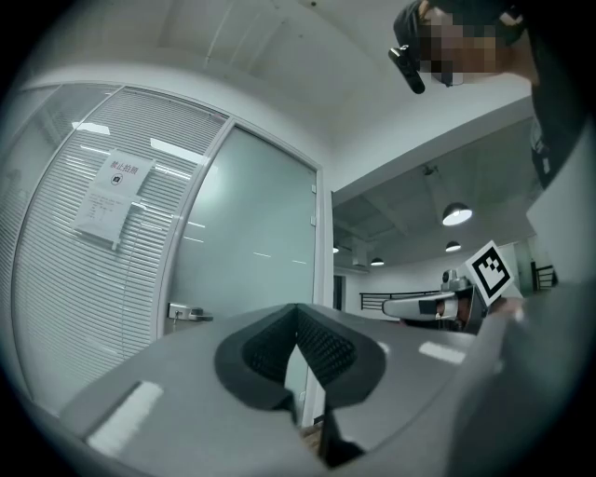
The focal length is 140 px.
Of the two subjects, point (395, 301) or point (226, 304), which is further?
point (226, 304)

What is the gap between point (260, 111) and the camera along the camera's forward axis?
102.0cm

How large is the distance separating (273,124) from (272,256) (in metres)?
1.17

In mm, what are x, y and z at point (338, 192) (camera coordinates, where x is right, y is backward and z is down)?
(400, -1310, -434)

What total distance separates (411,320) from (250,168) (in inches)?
41.50

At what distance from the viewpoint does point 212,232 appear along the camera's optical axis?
0.66 metres

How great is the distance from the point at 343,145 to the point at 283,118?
72.7 centimetres

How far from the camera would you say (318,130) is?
150.3cm

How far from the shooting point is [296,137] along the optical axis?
1208mm

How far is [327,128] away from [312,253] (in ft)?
6.06

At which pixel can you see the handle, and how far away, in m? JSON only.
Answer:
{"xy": [187, 313], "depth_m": 0.493}

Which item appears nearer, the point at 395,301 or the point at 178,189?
the point at 395,301

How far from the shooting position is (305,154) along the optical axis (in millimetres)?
1208

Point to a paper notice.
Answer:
(113, 195)

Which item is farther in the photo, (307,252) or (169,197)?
(307,252)

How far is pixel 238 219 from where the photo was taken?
0.76 meters

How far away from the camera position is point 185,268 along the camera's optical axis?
55.0cm

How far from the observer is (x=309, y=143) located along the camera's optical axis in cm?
129.8

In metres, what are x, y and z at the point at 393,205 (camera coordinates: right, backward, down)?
(2.516, -3.230, -0.821)
